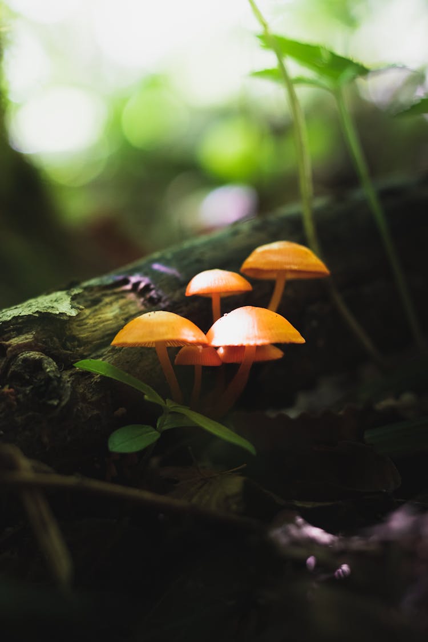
Which object is physically larger, the small green seedling near 334,83 or the mushroom stem near 237,382? small green seedling
Is the mushroom near 250,338's width bigger than 1 cm? Answer yes or no. yes
Estimate the camera's range to the green leaf near 319,60. Report lengths in cm. Digits only. 15.9
What would you say the width of the mushroom stem near 237,382 is in cm? Digits only. 0.4
